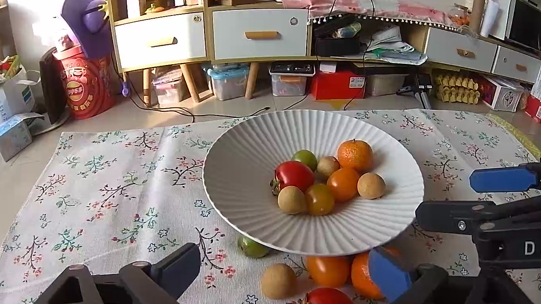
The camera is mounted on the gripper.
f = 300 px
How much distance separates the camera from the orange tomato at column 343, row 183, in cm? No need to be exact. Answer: Around 27 centimeters.
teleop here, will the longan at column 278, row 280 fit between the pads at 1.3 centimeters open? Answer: No.
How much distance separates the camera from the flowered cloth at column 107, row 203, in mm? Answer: Around 276 millimeters.
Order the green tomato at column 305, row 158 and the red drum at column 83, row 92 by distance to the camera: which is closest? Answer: The green tomato.
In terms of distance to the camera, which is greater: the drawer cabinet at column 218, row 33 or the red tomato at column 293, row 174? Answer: The drawer cabinet.
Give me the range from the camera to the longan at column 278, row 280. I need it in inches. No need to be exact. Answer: Around 8 inches.
